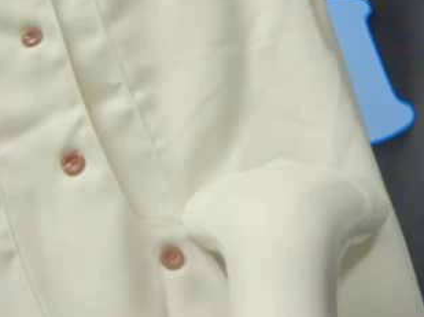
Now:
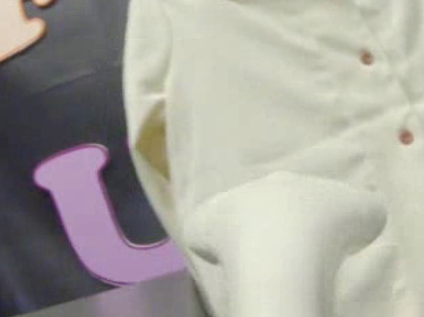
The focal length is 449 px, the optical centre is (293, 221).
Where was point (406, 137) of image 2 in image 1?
[73, 163]
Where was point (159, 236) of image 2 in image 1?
out of view
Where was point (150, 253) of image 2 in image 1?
out of view
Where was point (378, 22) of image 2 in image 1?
out of view
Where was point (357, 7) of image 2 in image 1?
out of view
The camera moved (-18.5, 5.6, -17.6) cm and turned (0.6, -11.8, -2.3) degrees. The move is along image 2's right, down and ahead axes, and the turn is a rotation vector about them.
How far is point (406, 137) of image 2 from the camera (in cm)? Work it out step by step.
Match in image 1: (73, 163)
Lens distortion: too large to triangulate
Depth ≈ 42.6 cm
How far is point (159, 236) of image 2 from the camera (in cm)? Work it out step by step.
Match in image 1: out of view, so can't triangulate
Depth ≈ 77.3 cm
